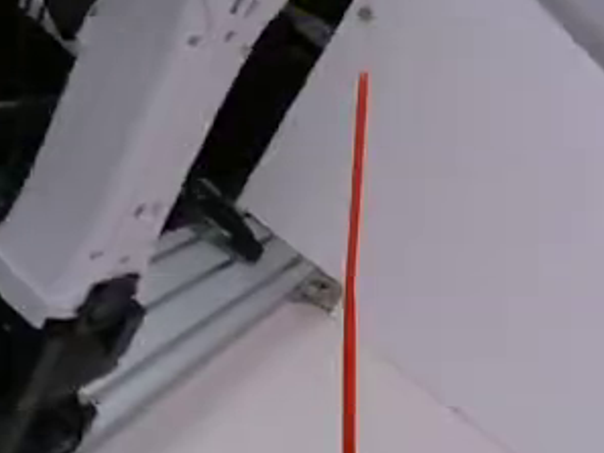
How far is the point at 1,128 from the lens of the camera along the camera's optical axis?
2194 millimetres

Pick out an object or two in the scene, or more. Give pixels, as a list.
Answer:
- thin strap (352, 252)

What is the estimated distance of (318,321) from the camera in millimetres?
866

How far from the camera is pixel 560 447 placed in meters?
0.82

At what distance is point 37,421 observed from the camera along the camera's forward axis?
0.50 m

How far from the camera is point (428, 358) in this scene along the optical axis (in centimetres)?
85.4

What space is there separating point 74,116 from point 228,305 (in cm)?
42.3

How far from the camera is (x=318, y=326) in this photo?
0.86 metres

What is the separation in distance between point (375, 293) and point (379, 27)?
28.1cm

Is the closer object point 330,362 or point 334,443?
point 334,443

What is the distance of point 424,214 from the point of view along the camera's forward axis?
82.3 centimetres

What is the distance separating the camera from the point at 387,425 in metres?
0.77

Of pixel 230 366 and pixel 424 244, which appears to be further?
pixel 424 244

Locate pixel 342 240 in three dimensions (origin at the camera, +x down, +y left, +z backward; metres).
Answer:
(0.015, -0.045, -0.868)

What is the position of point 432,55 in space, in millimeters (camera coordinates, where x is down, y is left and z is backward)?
(-169, -130, -785)

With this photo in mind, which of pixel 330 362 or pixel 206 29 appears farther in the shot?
pixel 330 362

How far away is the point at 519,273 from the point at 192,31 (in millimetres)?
568

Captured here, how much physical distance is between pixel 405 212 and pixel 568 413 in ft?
0.87
